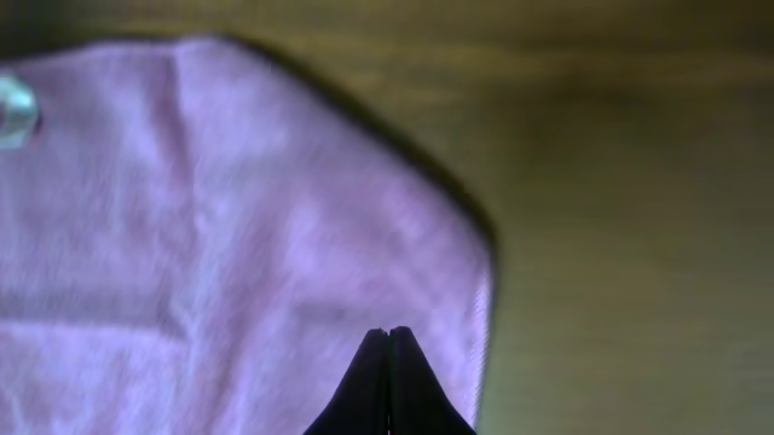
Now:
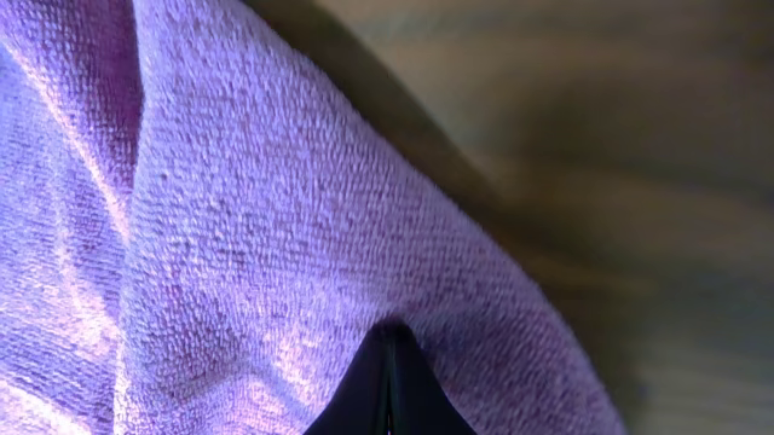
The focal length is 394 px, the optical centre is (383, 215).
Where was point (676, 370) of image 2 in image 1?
[507, 137]
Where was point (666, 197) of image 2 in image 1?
[490, 46]
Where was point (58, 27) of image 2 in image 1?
out of view
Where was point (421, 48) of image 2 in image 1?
out of view
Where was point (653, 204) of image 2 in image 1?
[484, 50]
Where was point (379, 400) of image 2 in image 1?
on the gripper
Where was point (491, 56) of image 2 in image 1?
out of view
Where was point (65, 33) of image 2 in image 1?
out of view
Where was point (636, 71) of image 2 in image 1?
out of view
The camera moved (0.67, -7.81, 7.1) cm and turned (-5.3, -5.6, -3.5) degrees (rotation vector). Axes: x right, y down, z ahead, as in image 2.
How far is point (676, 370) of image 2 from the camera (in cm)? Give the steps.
Match in image 1: (507, 137)
Lens distortion: small
Corrected for the turn = (507, 137) rotated by (5.3, 5.6, 3.5) degrees = (560, 104)
Parallax in y = 104 - 370 = -266 px
Pixels from centre = 104 - 215 = -111 px
Depth = (focal length * move down - pixels from centre * move ahead) / parallax = (394 * (-7.81) - (-111) * 7.1) / (-266) = (-3077.14 - (-788.1)) / (-266) = -2289.04 / (-266) = 8.6 cm
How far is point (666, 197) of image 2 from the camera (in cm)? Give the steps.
Match in image 1: (490, 46)
Lens distortion: small
Corrected for the turn = (490, 46) rotated by (5.3, 5.6, 3.5) degrees = (551, 3)
Parallax in y = 3 - 197 = -194 px
Pixels from centre = 3 - 215 = -212 px
Depth = (focal length * move down - pixels from centre * move ahead) / parallax = (394 * (-7.81) - (-212) * 7.1) / (-194) = (-3077.14 - (-1505.2)) / (-194) = -1571.94 / (-194) = 8.1 cm
